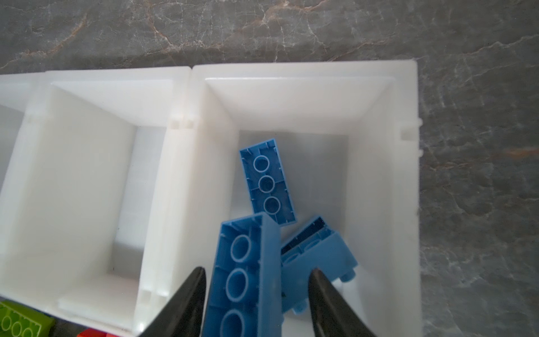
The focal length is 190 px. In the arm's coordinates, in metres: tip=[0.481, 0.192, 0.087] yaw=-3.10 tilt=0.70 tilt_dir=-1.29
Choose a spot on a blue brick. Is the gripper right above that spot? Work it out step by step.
Blue brick: at (261, 158)
Spot straight below the gripper: (274, 248)
Error right in the image ≈ -0.006 m
Error up in the image ≈ 0.068 m
Image right, in the arm's axes = (cos(yaw), sin(yaw)) = (cos(-3.10), sin(-3.10)) = (-0.999, -0.042)
Image up, in the arm's axes = (-sin(yaw), cos(yaw)) = (0.042, -0.999)
Move = error right × image right + error up × image up = -0.006 × (-0.999, -0.042) + 0.068 × (0.042, -0.999) = (0.009, -0.068) m
Goal = tip + move = (0.481, 0.192) + (0.009, -0.068) = (0.490, 0.124) m
Length of the move = √(0.009² + (-0.068)²) = 0.069 m
Lined up (within 0.02 m)? 0.069 ≥ 0.02, so no
